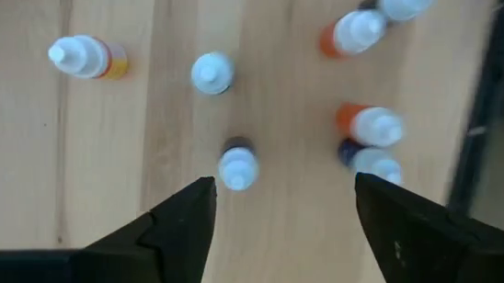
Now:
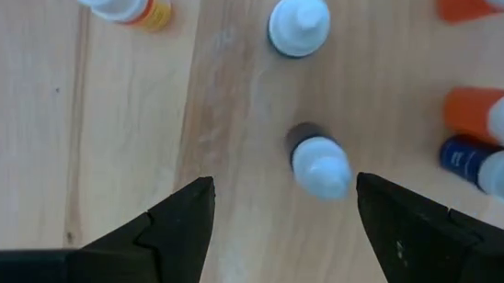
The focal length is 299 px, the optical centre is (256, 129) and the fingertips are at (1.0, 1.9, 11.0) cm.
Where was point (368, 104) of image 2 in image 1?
[280, 118]
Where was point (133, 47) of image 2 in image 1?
[102, 92]
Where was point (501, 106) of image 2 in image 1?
[358, 117]
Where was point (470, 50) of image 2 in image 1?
[348, 76]
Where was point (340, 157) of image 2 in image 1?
[253, 161]
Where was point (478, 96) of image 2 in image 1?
[351, 110]
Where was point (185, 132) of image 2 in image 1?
[146, 150]
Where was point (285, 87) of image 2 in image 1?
[217, 112]
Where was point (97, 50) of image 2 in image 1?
[75, 95]
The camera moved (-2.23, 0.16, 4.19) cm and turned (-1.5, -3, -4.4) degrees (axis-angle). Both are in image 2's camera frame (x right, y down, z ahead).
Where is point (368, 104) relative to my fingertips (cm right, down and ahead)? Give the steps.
Match in image 1: (280, 118)
Lens distortion: small
Without the rotation = (280, 118) rotated by (1.5, 3, 4.4) degrees = (297, 113)
Parallax in x = 297 − 368 = -71 px
Pixels from centre = 297 − 256 = 41 px
Depth = (focal length × move right − pixels from centre × move ahead) ÷ parallax = (299 × (-2.23) − 41 × 4.19) ÷ (-71) = (-666.77 − 171.79) ÷ (-71) = -838.56 ÷ (-71) = 11.8 cm
Right of the camera = (x − centre x) × depth ÷ focal length = (368 − 256) × 11.8 ÷ 299 = 4.4 cm
Down from the camera = (y − centre y) × depth ÷ focal length = (104 − 129) × 11.8 ÷ 299 = -1.0 cm
Offset = (right, down, depth) − fingertips = (4.4, -1.0, 11.8) − (1.0, 1.9, 11.0) = (3.4, -2.9, 0.8) cm
Between the fingers? no
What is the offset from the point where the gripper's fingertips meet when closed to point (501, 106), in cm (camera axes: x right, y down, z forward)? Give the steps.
Match in image 1: (358, 117)
Lens distortion: small
Without the rotation = (358, 117) rotated by (1.5, 3, 4.4) degrees = (377, 117)
Parallax in x = 377 − 501 = -124 px
Pixels from centre = 377 − 256 = 121 px
Depth = (focal length × move right − pixels from centre × move ahead) ÷ parallax = (299 × (-2.23) − 121 × 4.19) ÷ (-124) = (-666.77 − 506.99) ÷ (-124) = -1173.76 ÷ (-124) = 9.5 cm
Right of the camera ≈ 8.0 cm
Down from the camera ≈ -0.8 cm
Offset = (right, down, depth) − fingertips = (8.0, -0.8, 9.5) − (1.0, 1.9, 11.0) = (7.0, -2.7, -1.5) cm
Between the fingers? no
